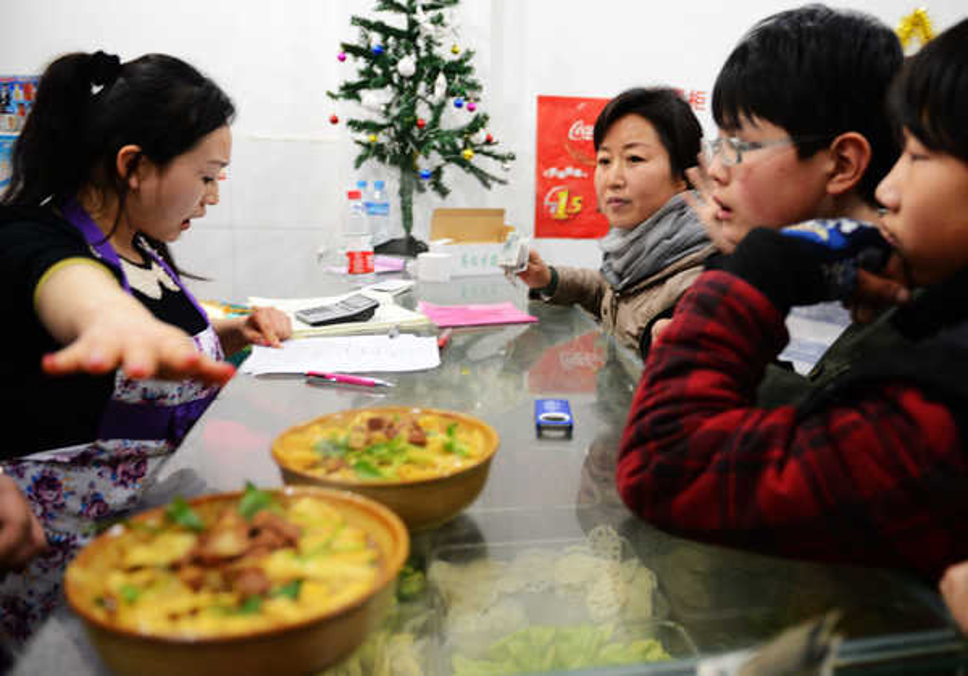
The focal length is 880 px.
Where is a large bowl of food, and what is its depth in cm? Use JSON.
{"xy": [394, 459], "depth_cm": 82.3}
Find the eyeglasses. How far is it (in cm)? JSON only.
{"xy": [741, 147], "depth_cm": 107.6}
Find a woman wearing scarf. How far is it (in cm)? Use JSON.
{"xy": [636, 220], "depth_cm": 174.7}
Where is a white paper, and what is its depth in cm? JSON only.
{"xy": [346, 355], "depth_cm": 135.7}
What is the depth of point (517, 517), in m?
0.877
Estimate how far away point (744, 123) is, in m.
1.082
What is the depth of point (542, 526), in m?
0.863
